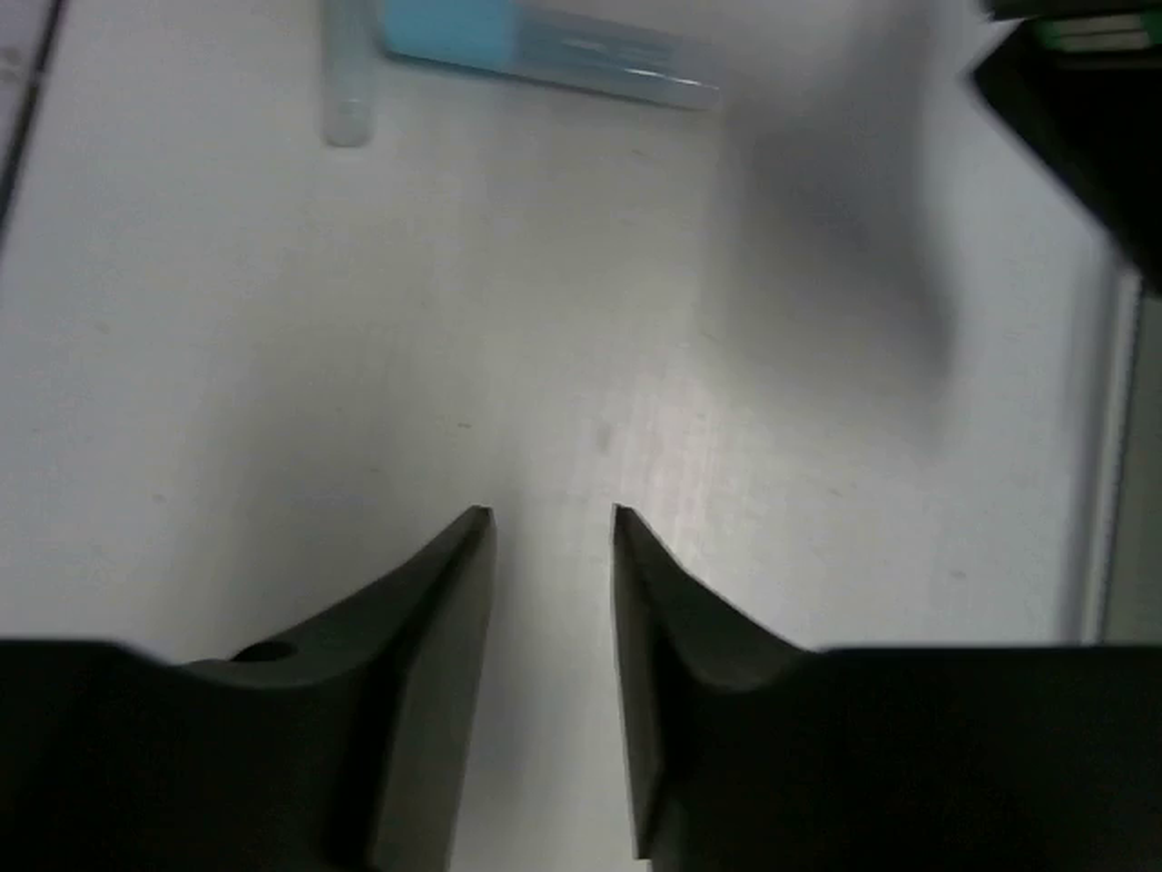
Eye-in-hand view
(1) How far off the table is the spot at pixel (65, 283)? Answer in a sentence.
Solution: Its height is 0.0cm.
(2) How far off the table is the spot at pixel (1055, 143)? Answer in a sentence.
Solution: It's 9.2cm up.
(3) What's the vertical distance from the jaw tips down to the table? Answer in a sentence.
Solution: I'd estimate 9.2cm.
